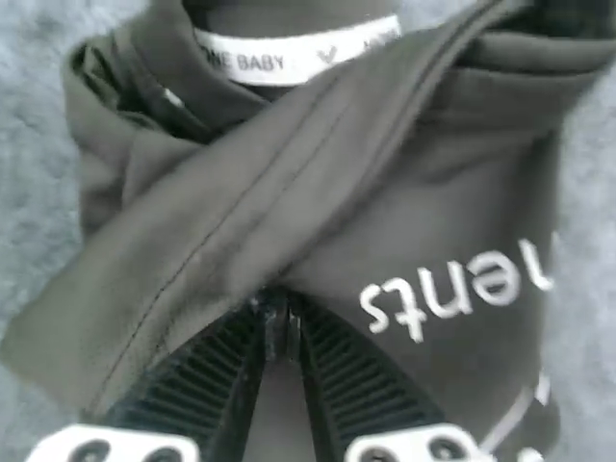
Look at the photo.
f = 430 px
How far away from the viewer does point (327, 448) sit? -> 8.1 cm.
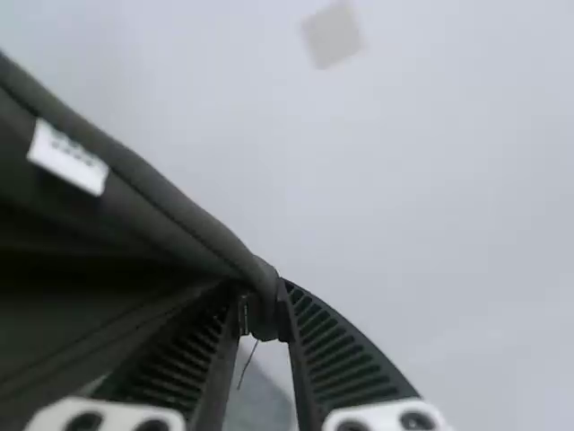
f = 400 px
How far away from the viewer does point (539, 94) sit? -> 37.2 cm.
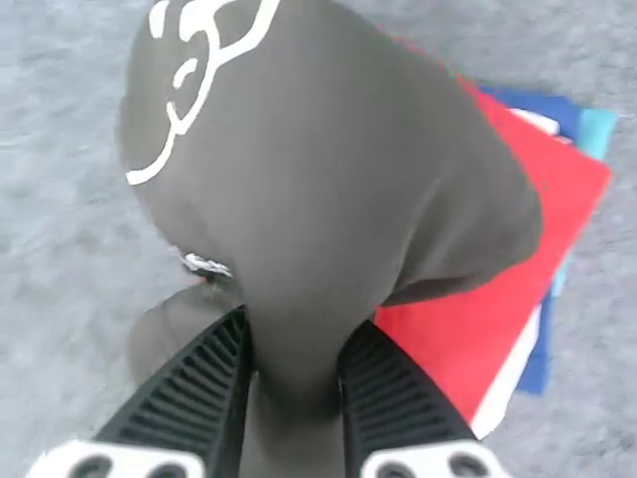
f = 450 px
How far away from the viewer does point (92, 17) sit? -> 26.6 cm.
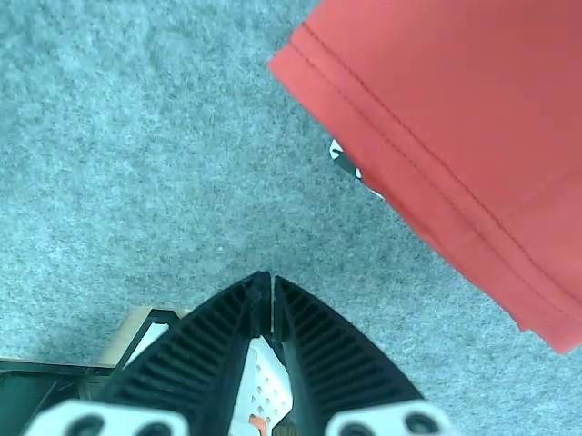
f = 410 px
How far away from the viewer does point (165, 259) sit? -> 22.8 cm.
